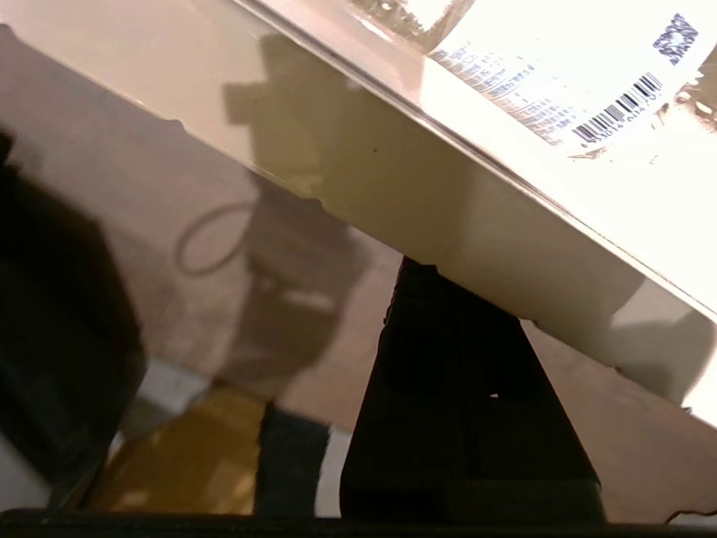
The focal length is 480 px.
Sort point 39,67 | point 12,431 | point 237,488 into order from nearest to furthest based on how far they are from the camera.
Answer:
point 12,431 → point 39,67 → point 237,488

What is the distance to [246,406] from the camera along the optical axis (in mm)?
593

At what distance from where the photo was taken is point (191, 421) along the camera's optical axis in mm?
596

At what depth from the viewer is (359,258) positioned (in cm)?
52.7

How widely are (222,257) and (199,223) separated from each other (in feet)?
0.136

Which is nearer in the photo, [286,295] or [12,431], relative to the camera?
[12,431]

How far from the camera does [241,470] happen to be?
629mm

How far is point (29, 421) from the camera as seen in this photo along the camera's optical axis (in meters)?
0.321

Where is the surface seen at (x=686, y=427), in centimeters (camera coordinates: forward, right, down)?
(65.0, 47.1, 22.7)

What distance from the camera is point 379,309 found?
1.827ft

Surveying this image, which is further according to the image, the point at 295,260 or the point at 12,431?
the point at 295,260

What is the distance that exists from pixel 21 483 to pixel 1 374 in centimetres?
7.7

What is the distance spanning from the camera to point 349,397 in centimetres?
59.6

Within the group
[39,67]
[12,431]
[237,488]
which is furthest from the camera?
[237,488]

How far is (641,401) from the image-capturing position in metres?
0.624

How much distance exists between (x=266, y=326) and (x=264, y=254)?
0.087m

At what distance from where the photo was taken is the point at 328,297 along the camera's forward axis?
0.543 meters

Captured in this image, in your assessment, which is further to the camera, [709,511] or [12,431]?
[709,511]

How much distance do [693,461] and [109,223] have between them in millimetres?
839

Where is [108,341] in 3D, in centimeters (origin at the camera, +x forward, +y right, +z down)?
(55.1, -27.4, 8.0)

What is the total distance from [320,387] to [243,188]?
25.2 cm

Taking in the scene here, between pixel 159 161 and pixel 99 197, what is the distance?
68 millimetres

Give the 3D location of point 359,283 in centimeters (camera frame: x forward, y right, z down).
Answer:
(53.8, 0.2, 1.6)
